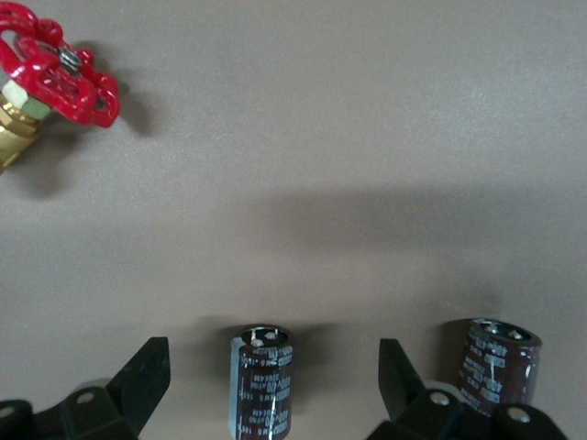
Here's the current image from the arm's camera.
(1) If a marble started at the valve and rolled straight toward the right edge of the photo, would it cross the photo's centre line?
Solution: yes
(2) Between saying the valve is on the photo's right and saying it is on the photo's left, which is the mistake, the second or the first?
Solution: the first
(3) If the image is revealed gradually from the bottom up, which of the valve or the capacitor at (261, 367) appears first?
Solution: the capacitor
